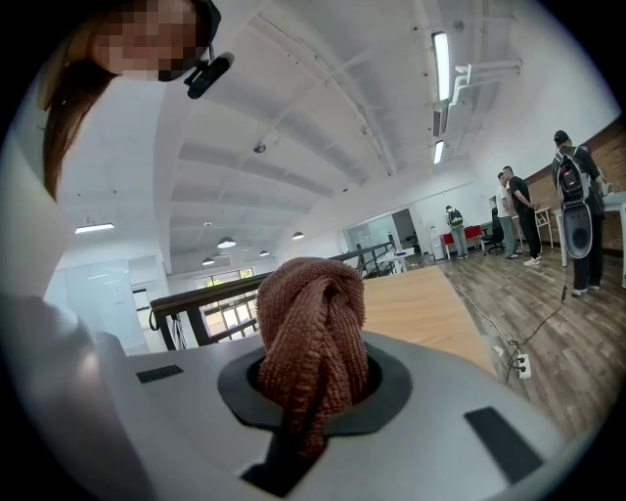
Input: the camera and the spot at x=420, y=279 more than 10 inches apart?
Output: yes
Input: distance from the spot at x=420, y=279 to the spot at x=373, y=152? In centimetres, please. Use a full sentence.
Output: The spot at x=420, y=279 and the spot at x=373, y=152 sit about 433 centimetres from each other.
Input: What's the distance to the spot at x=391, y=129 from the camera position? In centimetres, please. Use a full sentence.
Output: Along the camera's viewing axis, the spot at x=391, y=129 is 273 centimetres out.
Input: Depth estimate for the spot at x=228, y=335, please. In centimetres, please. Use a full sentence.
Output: The distance from the camera to the spot at x=228, y=335 is 60 centimetres.
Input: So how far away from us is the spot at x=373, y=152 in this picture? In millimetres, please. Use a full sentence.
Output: Relative to the camera, the spot at x=373, y=152 sits at a depth of 3652 millimetres.
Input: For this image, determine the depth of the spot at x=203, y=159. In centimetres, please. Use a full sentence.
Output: Along the camera's viewing axis, the spot at x=203, y=159 is 241 centimetres out.
